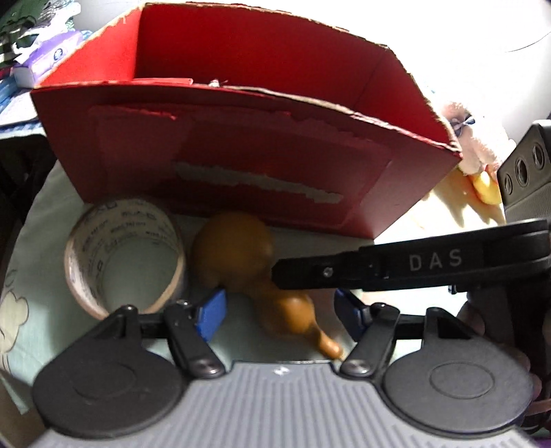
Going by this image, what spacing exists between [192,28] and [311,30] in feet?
0.43

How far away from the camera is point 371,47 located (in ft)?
0.76

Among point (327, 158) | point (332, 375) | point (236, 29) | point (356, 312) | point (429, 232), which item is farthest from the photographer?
point (429, 232)

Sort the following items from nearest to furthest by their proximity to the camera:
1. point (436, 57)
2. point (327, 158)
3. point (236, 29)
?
point (327, 158) < point (236, 29) < point (436, 57)

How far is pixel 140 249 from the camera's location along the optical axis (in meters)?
0.18

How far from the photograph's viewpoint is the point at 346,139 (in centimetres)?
13.5

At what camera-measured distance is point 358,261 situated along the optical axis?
106mm

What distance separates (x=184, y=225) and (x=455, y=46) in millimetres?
854

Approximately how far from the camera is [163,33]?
20.2cm

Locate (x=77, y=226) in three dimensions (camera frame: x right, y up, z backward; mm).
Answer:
(-134, 2, -126)

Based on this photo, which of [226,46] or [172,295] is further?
[226,46]

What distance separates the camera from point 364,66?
25.5 centimetres

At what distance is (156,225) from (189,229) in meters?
0.04

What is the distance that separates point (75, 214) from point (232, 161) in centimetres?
16.9

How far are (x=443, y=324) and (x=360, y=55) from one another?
0.29m

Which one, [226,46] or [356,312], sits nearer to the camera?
[356,312]

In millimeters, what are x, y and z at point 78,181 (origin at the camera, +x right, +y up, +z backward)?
(-172, 40, -160)

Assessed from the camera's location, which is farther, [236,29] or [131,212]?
[236,29]

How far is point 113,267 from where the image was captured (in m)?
0.17

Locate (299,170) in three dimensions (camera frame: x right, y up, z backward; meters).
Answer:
(0.009, 0.037, -0.159)

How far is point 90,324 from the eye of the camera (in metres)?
0.14

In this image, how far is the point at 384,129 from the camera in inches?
4.98

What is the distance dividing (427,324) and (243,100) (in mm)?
125
